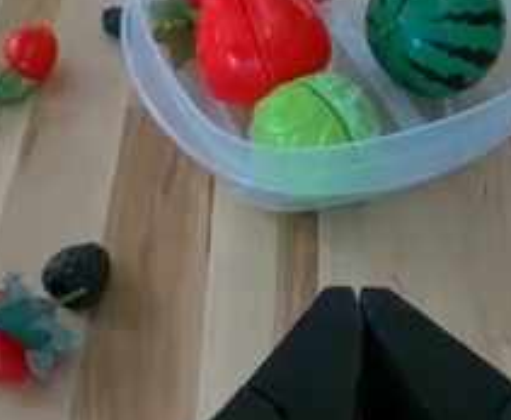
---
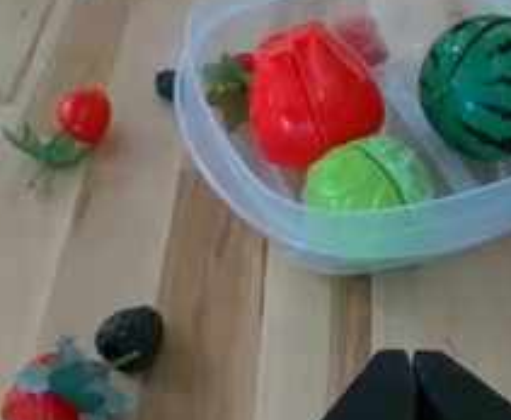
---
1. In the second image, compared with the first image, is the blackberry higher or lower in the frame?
lower
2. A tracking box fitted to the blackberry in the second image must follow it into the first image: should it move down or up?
up
